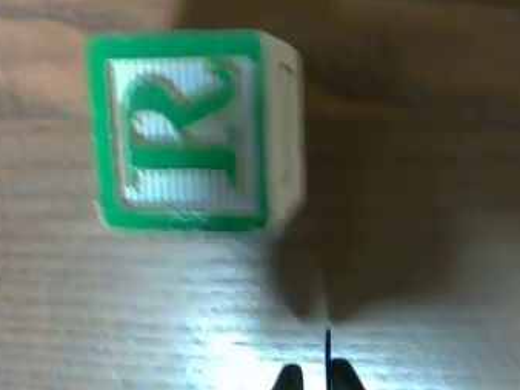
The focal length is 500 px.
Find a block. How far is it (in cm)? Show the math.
Position in the image: (194, 88)
Opposite edges: (193, 31), (198, 229)
Span in the image = sqrt((198 - 193)**2 + (229 - 31)**2) = 198 px
True span ~ 2.9 cm
Distance from the camera = focal length * true span / span in the image = 500 * 2.9 / 198 = 7.3 cm
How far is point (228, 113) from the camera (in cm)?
7.3
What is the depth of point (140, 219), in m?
0.079
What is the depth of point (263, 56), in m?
0.072
